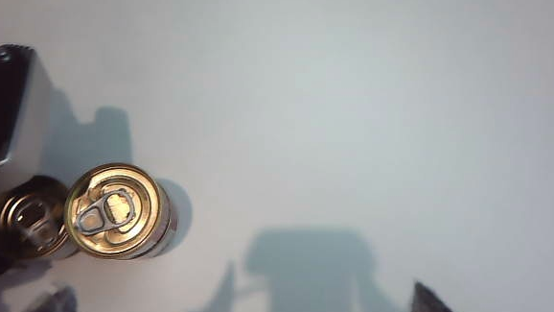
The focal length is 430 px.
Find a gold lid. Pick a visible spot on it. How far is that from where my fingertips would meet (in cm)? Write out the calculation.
Where the fingertips would meet: at (244, 287), depth ≈ 9.6 cm
Gold lid: at (114, 204), depth ≈ 25.4 cm
Forward = object depth - fingertip depth = 25.4 - 9.6 = 15.8 cm
Right of the fingertips ≈ -9.0 cm
Down from the fingertips ≈ 1.3 cm
Total distance = sqrt(forward^2 + right^2 + down^2) = sqrt(15.8^2 + (-9.0)^2 + 1.3^2) = 18.2 cm
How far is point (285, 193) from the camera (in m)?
0.337
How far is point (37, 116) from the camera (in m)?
0.197
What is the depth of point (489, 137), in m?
0.369
